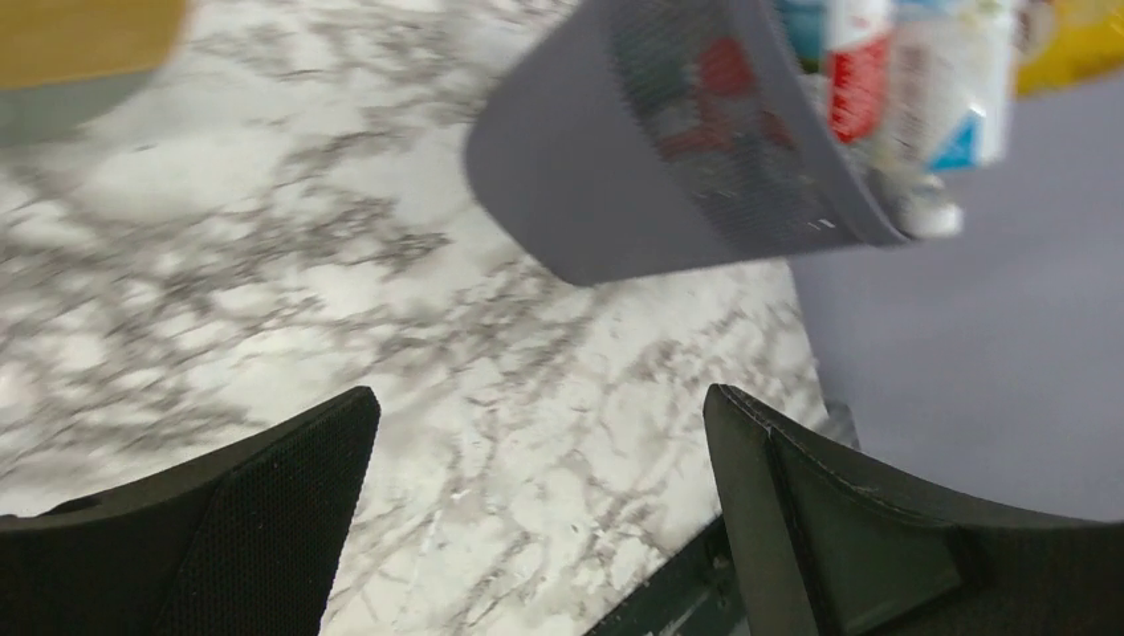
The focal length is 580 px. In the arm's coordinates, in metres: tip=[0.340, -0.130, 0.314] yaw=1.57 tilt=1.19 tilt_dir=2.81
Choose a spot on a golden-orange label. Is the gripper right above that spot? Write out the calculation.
Golden-orange label: at (72, 40)
Where the gripper would land: (259, 424)
Offset right in the image ≈ -0.114 m
Offset up in the image ≈ 0.149 m
Image right, in the arm's axes = (cos(yaw), sin(yaw)) = (cos(1.57), sin(1.57)) = (0.001, 1.000)
Image up, in the arm's axes = (-sin(yaw), cos(yaw)) = (-1.000, 0.001)
Move = offset right × image right + offset up × image up = -0.114 × (0.001, 1.000) + 0.149 × (-1.000, 0.001) = (-0.149, -0.114) m
Goal = tip + move = (0.340, -0.130) + (-0.149, -0.114) = (0.191, -0.244) m
Distance to move = √((-0.149)² + (-0.114)²) = 0.188 m
Lined up (within 0.02 m)? 0.188 ≥ 0.02, so no
